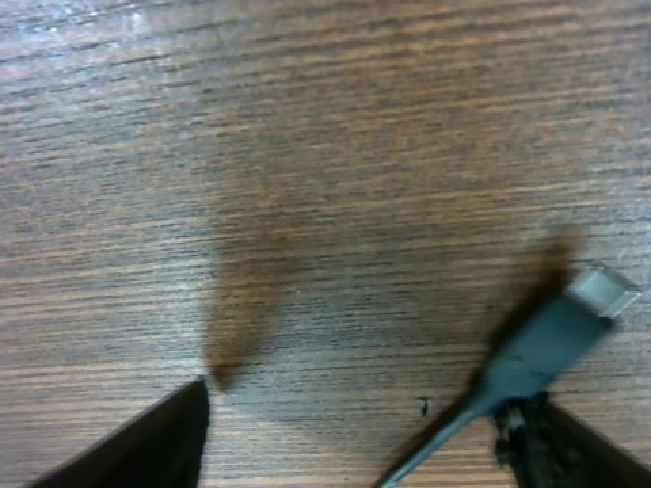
In the real scene, pixel (574, 86) and pixel (110, 213) are separated by 7.8 cm, point to point.
The estimated distance from pixel (533, 235) to pixel (464, 53) is 3.2 cm.
The estimated depth of pixel (464, 53) from the camera is 5.9 cm.
Going straight from pixel (21, 307) to pixel (520, 63) covers 10.6 cm.
Measured from the camera, the farther of pixel (194, 259) and pixel (574, 86) is pixel (194, 259).
The depth of pixel (21, 307) is 9.7 cm.
Pixel (110, 213) lies at roughly 8.1 cm from the camera.
